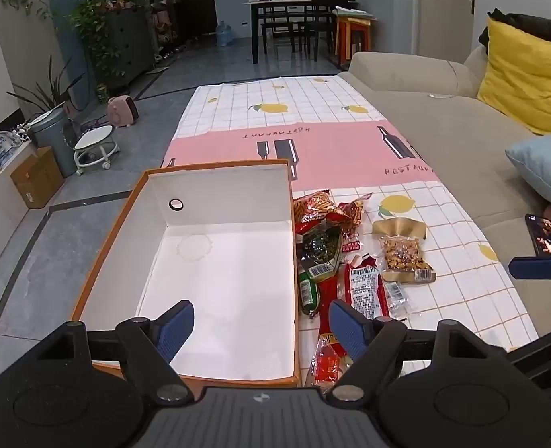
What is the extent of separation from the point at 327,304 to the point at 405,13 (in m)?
2.73

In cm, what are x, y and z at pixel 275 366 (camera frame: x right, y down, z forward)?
(0.2, 15.9, 31.1)

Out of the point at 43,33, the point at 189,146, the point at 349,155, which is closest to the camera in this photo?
the point at 349,155

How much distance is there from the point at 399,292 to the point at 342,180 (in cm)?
26.9

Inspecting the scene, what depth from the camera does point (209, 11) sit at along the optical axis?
4334 millimetres

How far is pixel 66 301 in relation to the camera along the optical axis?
84.4 centimetres

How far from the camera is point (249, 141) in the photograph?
695 millimetres

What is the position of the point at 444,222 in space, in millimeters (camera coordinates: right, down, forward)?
(292, -5, 459)

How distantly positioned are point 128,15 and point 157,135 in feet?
7.08

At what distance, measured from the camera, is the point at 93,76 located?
7.727 feet

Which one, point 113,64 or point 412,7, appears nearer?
point 412,7

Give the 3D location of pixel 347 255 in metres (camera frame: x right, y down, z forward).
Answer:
(0.097, 0.042, 0.391)

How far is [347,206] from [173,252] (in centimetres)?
27.8

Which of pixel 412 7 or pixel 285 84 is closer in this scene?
pixel 285 84

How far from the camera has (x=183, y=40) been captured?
15.129ft

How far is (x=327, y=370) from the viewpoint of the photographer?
0.26m

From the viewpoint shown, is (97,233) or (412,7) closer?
(97,233)

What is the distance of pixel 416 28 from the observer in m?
2.04

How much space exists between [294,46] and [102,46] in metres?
2.40

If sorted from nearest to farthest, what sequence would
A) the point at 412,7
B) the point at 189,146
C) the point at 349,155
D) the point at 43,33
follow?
the point at 349,155, the point at 189,146, the point at 43,33, the point at 412,7

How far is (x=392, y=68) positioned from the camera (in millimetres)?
1041

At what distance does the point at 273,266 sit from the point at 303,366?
0.505 feet

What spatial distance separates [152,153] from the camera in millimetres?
1555
